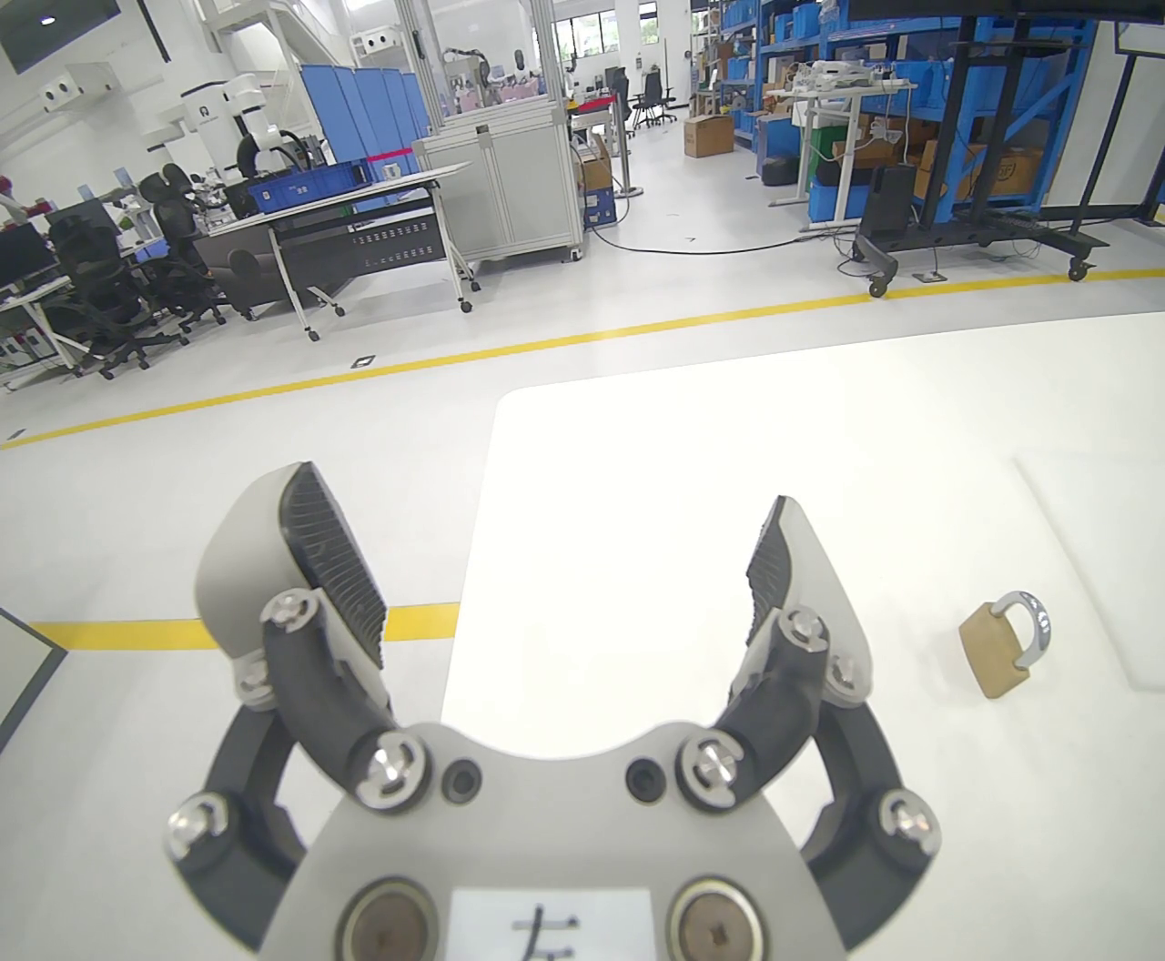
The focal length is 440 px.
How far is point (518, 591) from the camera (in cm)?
33.6
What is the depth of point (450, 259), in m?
2.48
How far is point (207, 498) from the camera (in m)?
1.72
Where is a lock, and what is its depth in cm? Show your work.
Pixel: (1002, 646)
Edges: (992, 603), (1026, 678)
Span in the image = √((1026 - 992)² + (678 - 603)²) = 82 px
Real span ≈ 4.1 cm
Distance from the camera = focal length · real span / span in the image = 440 · 4.1 / 82 = 22.0 cm
